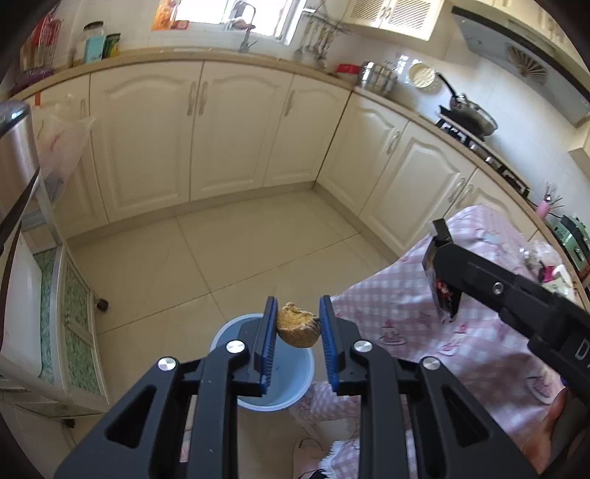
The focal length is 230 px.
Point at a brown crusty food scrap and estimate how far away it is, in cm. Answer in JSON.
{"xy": [298, 324], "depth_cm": 11.4}
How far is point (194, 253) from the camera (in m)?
0.94
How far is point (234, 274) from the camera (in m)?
0.93
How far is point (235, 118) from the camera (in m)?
0.86
